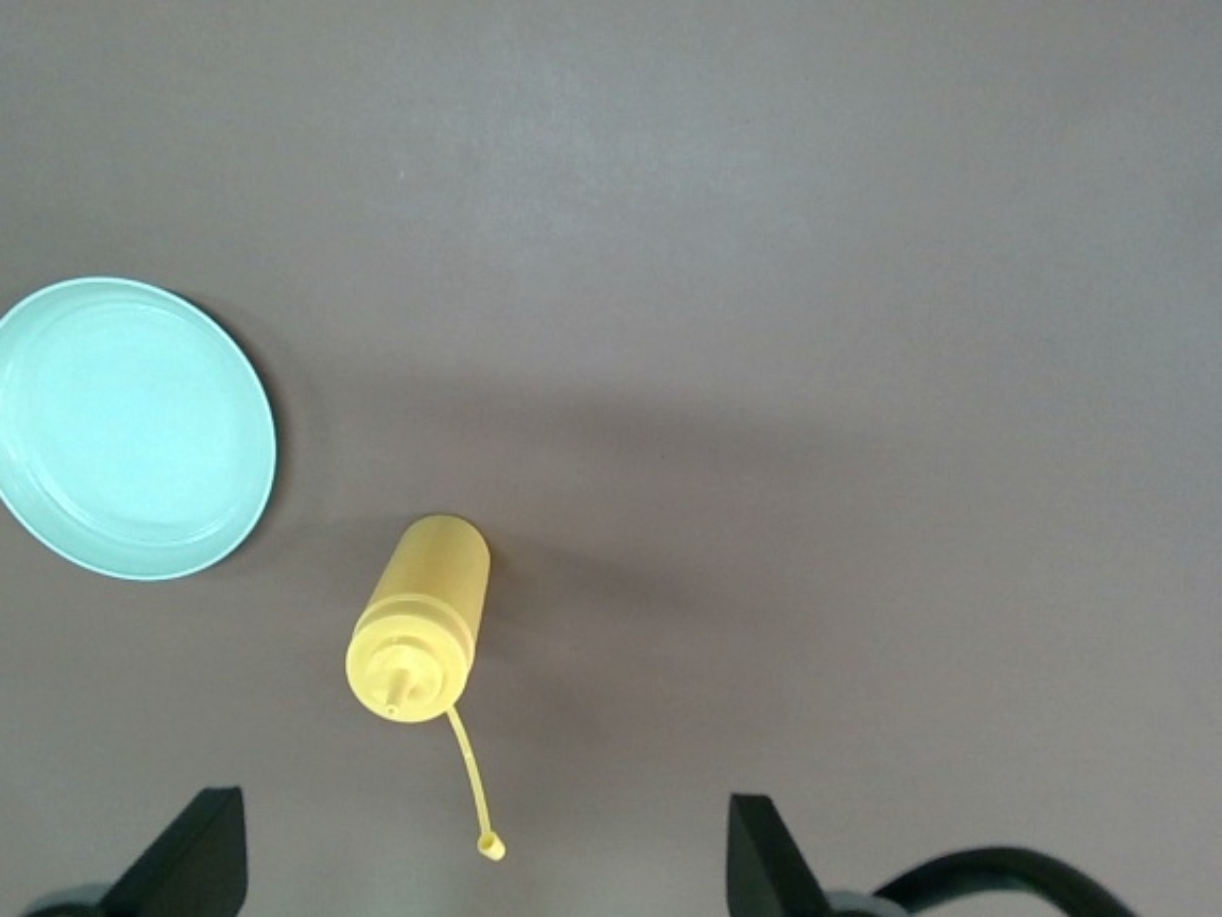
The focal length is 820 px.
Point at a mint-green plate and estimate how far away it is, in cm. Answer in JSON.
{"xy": [121, 412], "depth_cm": 54.3}
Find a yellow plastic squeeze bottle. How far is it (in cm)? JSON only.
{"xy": [412, 646], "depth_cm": 40.3}
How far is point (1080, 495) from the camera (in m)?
0.54
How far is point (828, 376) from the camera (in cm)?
52.2
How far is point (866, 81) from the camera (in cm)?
47.1
